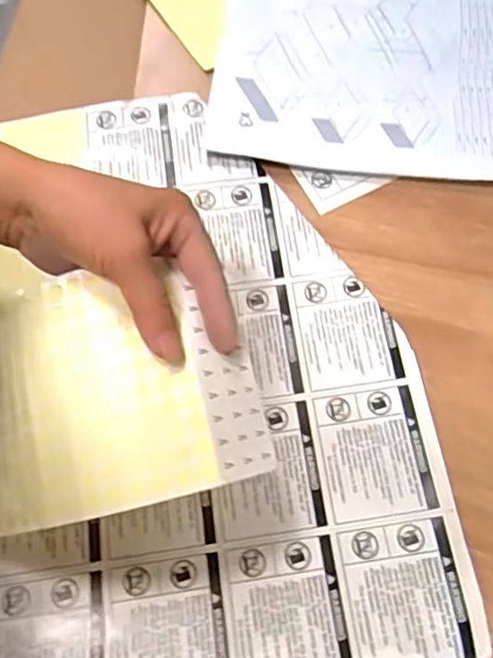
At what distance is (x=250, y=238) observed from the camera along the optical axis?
0.447 meters

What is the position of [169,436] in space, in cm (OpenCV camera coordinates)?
(-3.9, 5.4, 31.1)

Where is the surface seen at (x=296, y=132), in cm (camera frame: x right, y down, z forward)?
(3.9, -15.3, 46.3)

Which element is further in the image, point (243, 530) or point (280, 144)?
point (280, 144)

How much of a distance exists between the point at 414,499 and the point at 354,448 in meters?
0.048

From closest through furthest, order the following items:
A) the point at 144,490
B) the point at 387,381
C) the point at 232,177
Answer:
the point at 144,490
the point at 387,381
the point at 232,177

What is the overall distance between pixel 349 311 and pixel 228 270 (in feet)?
0.301

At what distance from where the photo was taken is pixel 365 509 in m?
0.387

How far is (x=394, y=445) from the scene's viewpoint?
39.7 centimetres

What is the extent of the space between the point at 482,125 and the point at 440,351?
0.612 ft

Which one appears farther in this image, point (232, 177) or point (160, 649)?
point (232, 177)

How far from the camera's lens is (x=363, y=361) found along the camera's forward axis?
417 millimetres

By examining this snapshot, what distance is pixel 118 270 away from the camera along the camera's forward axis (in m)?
0.304

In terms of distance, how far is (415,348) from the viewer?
0.417 metres

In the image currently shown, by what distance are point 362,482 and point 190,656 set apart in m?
0.143

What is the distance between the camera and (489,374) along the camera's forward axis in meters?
0.415

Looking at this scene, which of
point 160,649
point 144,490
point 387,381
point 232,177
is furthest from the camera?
point 232,177

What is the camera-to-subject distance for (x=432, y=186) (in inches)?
17.83

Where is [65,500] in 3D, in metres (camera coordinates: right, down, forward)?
(-0.091, 0.086, 0.312)

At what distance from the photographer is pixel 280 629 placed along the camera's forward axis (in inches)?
14.27

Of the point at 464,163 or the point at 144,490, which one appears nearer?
the point at 144,490

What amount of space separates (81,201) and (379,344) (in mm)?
225

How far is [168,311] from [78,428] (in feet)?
0.245
